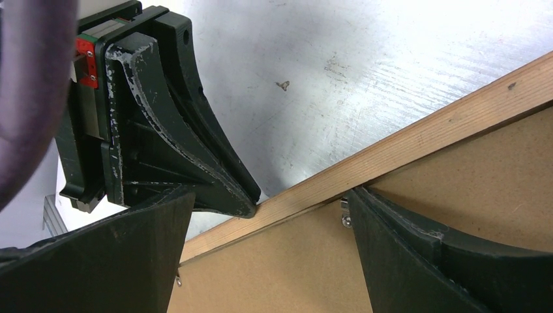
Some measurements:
Q: The backing board at (287, 261) — depth? Use a full sentence.
A: The backing board at (287, 261) has a depth from the camera of 18.6 centimetres.
Q: Could you estimate how far the wooden rail at (404, 139) is from the fingertips of the gripper? Use a full sentence.
A: The wooden rail at (404, 139) sits 7.0 centimetres from the gripper's fingertips.
